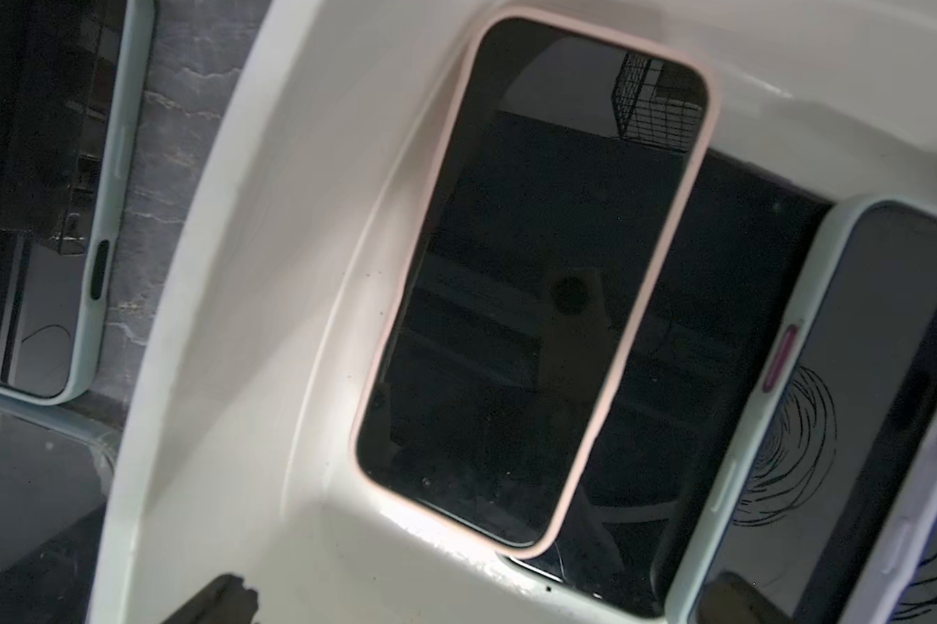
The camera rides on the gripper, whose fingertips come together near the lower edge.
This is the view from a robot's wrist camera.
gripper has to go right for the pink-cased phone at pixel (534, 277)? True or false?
true
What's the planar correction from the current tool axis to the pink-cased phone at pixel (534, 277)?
right by 1.6 centimeters and up by 3.7 centimeters
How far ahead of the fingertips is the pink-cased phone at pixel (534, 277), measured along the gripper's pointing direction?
7.4 centimeters
